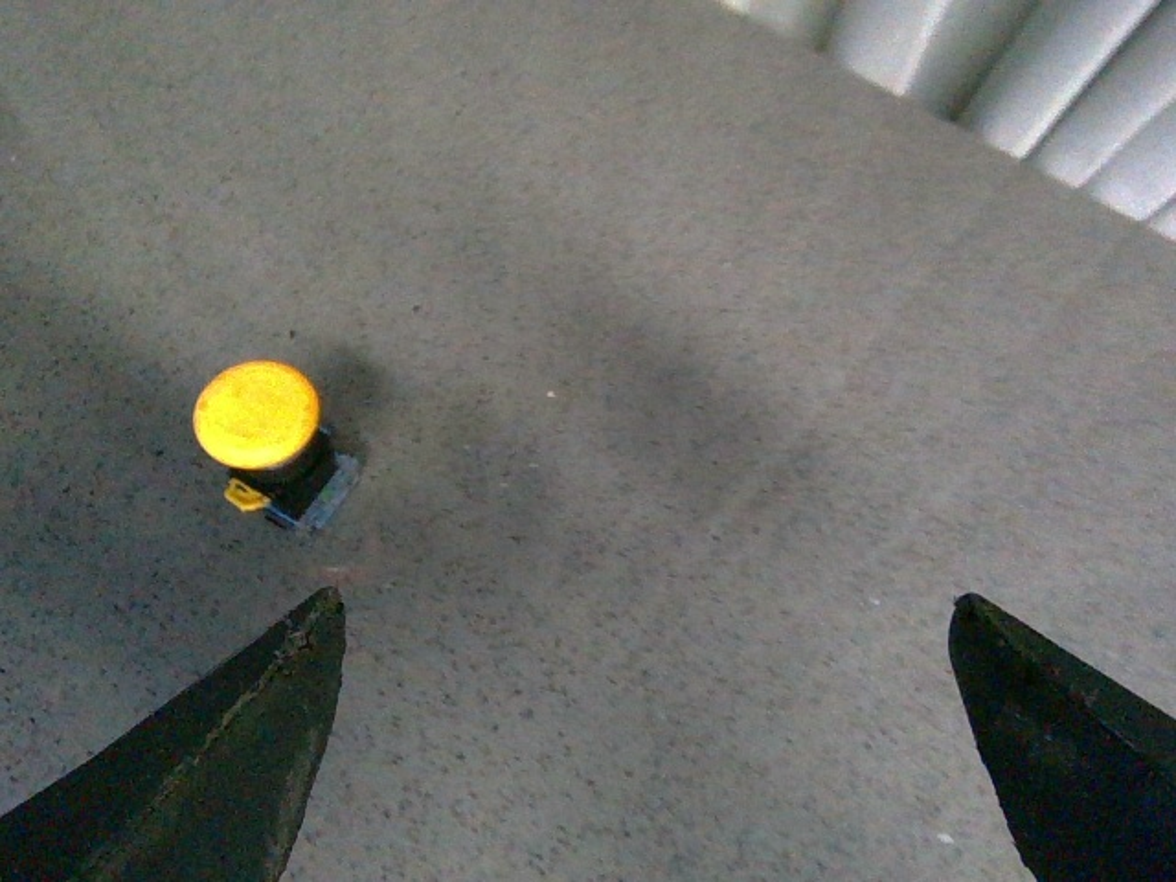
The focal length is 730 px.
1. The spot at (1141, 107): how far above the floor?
3.5 cm.
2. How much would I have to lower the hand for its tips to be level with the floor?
17.0 cm.
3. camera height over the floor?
26.9 cm.
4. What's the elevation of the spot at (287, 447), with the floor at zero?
6.7 cm.
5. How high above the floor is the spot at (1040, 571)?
0.0 cm.
